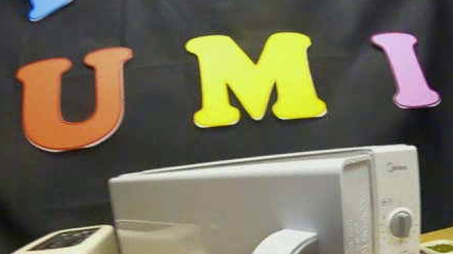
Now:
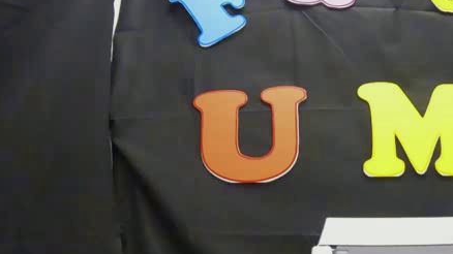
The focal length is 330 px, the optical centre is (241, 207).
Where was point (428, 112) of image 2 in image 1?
[262, 59]
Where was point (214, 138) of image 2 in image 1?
[36, 108]
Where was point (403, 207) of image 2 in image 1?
[239, 153]
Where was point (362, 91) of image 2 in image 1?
[190, 45]
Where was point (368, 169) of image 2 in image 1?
[199, 120]
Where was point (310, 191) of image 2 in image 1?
[141, 151]
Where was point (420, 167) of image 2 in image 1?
[256, 113]
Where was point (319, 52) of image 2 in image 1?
[149, 14]
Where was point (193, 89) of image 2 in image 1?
[18, 62]
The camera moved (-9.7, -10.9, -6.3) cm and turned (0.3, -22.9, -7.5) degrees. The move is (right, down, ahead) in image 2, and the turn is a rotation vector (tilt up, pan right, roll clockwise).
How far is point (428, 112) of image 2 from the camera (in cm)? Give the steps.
Same point in image 1: (262, 59)
Lens distortion: too large to triangulate
Depth ≈ 75.2 cm
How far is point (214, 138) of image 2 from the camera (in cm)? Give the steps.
Same point in image 1: (36, 108)
Lens distortion: too large to triangulate
Depth ≈ 90.0 cm
